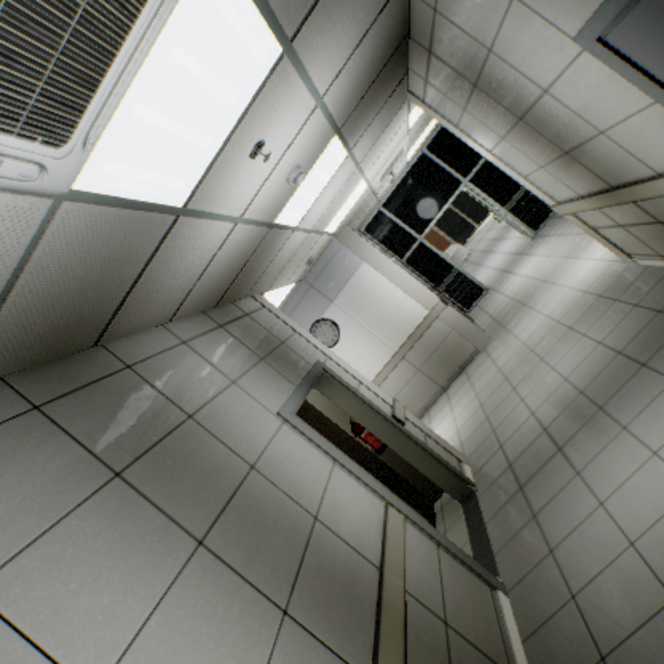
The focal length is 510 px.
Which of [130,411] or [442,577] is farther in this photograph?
[442,577]

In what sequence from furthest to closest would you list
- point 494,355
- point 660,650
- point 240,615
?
point 494,355 > point 660,650 > point 240,615

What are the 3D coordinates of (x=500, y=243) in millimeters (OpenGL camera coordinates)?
(5014, 2669, -15637)

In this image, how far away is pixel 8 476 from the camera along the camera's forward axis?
6.23 ft

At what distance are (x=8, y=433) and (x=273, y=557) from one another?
1.35 meters

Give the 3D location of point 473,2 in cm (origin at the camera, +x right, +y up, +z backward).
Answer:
(87, 206, -323)

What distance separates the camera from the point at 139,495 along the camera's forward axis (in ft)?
7.45

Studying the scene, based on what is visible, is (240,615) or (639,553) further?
(639,553)

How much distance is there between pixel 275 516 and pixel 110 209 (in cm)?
180

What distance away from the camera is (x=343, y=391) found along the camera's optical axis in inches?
218

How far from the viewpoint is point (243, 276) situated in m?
5.09

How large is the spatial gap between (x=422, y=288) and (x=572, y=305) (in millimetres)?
2774

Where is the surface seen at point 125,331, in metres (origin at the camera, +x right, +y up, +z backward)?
(-1.35, 0.01, -3.24)

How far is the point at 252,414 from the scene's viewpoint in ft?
12.0

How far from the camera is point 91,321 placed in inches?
107

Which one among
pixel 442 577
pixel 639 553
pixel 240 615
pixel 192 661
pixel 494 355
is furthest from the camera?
pixel 494 355

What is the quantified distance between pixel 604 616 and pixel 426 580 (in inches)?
39.4

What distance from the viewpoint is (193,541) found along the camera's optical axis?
226 centimetres

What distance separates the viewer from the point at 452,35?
3870 mm

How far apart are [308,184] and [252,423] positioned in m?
2.45

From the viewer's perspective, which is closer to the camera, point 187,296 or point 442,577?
point 442,577

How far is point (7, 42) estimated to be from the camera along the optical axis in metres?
1.15

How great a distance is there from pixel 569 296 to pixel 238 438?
18.6ft
